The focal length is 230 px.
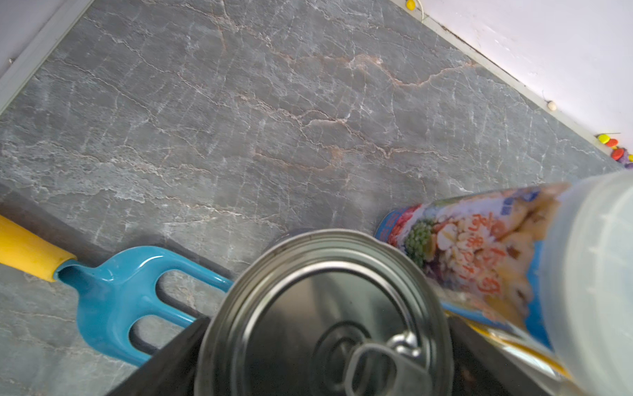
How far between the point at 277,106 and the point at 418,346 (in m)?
0.183

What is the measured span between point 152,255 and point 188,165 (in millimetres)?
66

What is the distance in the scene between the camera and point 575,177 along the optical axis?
0.774 ft

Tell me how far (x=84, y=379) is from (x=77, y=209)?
107 millimetres

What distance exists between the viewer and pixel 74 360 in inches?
6.42

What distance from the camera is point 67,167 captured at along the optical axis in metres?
0.174

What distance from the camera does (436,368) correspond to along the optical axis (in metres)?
0.073

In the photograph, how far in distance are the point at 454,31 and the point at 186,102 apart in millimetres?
265

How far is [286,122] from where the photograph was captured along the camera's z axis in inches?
7.84

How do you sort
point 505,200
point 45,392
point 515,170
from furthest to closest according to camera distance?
point 515,170
point 45,392
point 505,200

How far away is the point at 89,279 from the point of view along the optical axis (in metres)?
0.161

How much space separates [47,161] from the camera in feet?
0.567

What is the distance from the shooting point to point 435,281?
115mm

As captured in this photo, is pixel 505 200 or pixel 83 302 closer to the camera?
pixel 505 200

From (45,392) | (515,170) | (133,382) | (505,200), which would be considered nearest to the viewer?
(133,382)

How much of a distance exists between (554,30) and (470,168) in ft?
0.455

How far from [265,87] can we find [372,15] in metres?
0.125

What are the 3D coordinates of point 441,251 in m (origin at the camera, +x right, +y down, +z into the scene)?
(0.060, 0.024, 0.112)

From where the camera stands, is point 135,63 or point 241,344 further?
point 135,63

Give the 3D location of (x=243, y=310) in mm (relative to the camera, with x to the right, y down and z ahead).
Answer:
(-22, 32, 72)

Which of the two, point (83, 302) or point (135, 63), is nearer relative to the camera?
point (83, 302)

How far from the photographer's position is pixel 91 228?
0.564 feet

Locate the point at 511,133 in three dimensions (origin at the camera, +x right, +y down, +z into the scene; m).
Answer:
(0.196, -0.061, 0.230)
